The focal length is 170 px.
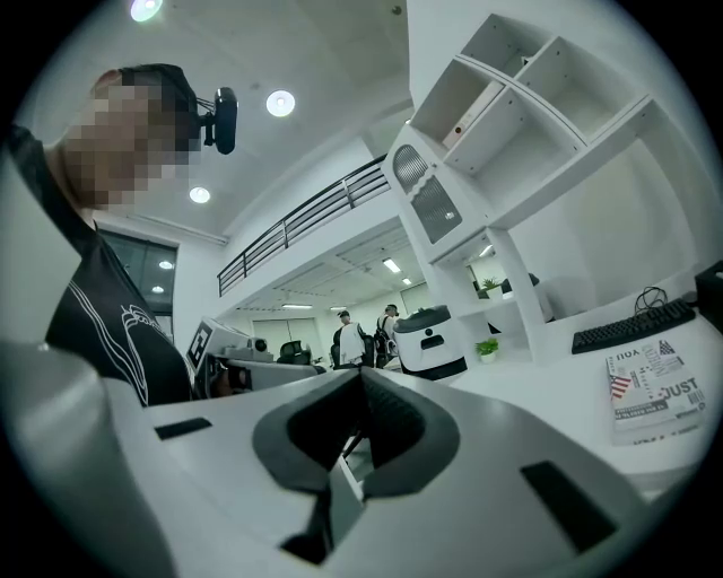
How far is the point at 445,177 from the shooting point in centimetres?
55.9

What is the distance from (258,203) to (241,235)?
100.6 centimetres

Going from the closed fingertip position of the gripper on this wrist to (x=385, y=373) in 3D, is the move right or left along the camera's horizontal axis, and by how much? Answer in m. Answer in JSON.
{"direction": "right", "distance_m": 0.022}

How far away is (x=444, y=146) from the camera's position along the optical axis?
25.94 inches

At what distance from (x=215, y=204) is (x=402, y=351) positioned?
5.734 metres

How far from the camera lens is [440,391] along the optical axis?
0.071 metres

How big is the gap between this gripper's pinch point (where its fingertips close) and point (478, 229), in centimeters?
62.0

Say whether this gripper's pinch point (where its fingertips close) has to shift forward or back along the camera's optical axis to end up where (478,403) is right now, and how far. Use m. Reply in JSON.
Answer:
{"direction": "back", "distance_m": 0.052}

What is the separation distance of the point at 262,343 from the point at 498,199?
94.2 centimetres

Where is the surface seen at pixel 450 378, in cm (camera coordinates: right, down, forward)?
(61.7, 64.0, 101.8)

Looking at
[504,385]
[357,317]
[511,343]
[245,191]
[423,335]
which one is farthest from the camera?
[357,317]

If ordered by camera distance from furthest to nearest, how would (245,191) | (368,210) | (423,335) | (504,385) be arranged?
1. (245,191)
2. (368,210)
3. (423,335)
4. (504,385)

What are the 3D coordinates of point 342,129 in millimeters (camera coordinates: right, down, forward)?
(-396, -3459, 2950)

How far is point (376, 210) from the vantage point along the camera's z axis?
7.903 feet

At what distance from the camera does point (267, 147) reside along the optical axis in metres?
2.864

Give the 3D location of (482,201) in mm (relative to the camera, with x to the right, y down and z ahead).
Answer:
(491, -343, 559)

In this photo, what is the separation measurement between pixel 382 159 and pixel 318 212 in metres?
1.525

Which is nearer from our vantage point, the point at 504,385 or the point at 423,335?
the point at 504,385

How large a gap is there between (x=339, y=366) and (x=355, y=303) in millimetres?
3967

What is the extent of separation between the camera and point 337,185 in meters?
2.965

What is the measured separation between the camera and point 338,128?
2906 mm

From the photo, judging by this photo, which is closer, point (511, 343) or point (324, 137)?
point (511, 343)

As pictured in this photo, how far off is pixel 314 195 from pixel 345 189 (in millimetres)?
688

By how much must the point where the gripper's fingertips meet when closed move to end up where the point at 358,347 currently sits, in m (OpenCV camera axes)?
(-0.016, 0.564, 1.567)

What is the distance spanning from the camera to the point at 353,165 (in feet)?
9.729

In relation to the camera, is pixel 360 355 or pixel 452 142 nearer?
pixel 452 142

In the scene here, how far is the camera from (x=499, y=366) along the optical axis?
511mm
